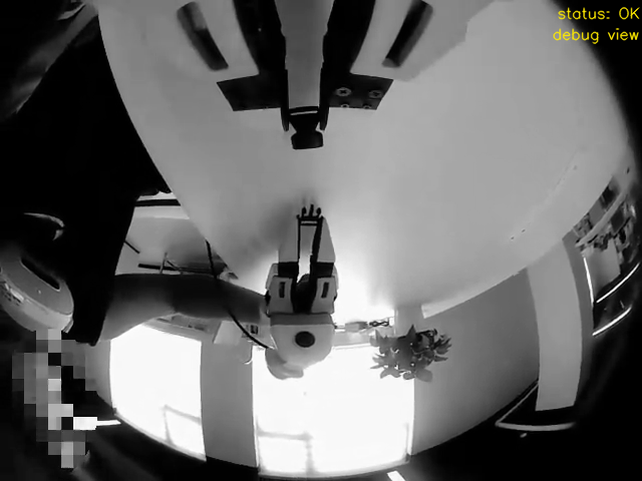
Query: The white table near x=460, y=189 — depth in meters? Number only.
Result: 0.201
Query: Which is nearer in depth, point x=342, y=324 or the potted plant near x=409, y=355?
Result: potted plant near x=409, y=355
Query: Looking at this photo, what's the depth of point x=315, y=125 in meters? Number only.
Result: 0.115
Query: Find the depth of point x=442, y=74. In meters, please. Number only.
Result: 0.098
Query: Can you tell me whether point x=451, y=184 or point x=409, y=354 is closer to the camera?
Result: point x=451, y=184
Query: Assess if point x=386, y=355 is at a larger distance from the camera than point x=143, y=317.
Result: yes
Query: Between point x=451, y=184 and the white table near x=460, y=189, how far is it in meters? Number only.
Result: 0.021
